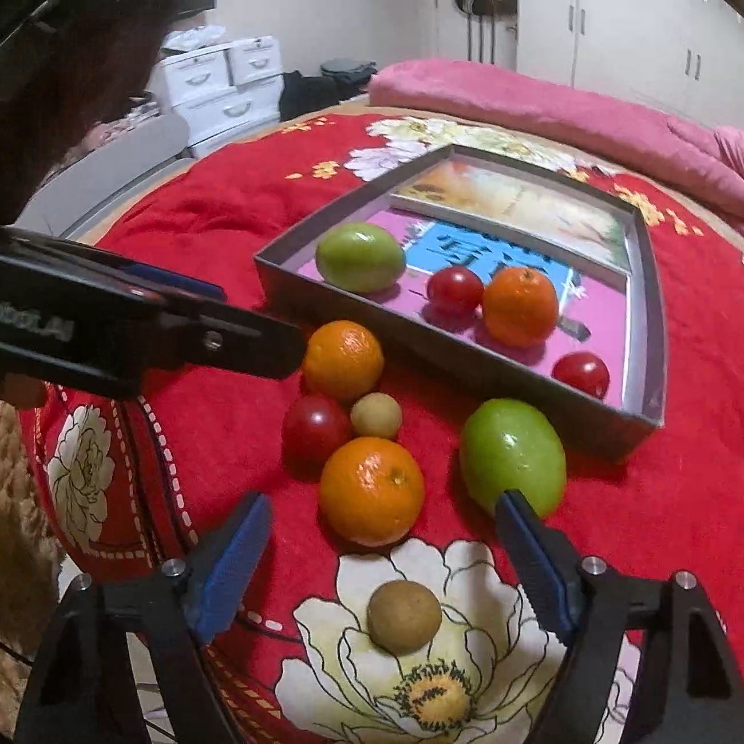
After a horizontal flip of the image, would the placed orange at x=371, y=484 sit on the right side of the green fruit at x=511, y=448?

yes

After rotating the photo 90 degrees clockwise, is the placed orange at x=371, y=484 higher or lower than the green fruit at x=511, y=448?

higher

